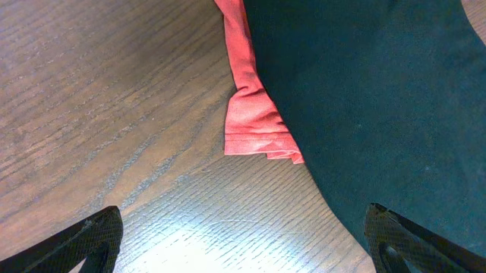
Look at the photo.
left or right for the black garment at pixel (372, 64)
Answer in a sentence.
The side of the gripper that the black garment at pixel (372, 64) is on is the right.
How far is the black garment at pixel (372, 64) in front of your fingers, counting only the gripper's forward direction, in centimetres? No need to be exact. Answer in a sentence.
The forward distance from the fingertips along the tool axis to the black garment at pixel (372, 64) is 18 cm.
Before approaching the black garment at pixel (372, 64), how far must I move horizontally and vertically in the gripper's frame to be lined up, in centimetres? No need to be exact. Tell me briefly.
It's 13 cm right and 4 cm up.
